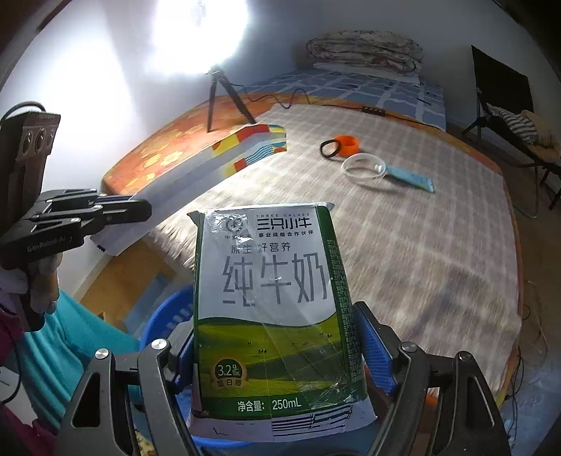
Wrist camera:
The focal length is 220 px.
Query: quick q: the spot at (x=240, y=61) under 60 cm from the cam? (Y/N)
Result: N.
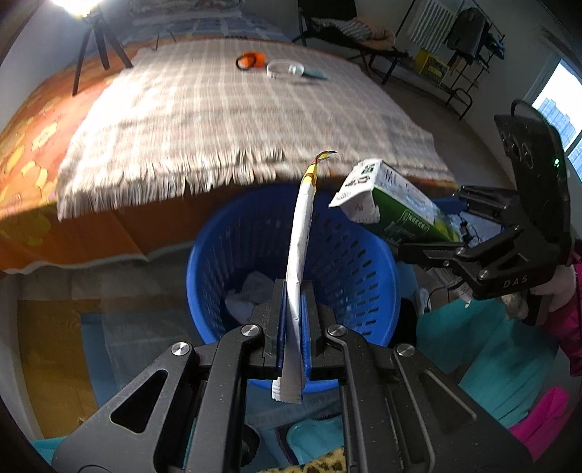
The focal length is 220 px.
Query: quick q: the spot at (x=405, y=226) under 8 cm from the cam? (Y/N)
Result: N.
